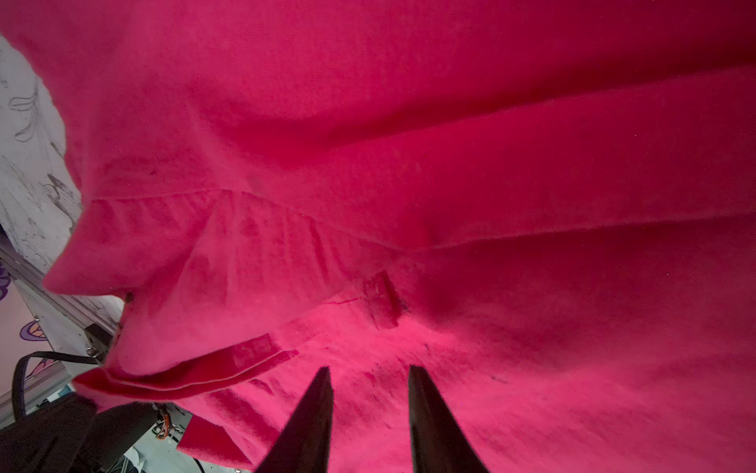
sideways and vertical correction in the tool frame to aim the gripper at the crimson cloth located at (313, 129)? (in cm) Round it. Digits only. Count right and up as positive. -2, 8
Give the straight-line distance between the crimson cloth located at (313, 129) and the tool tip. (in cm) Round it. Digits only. 9
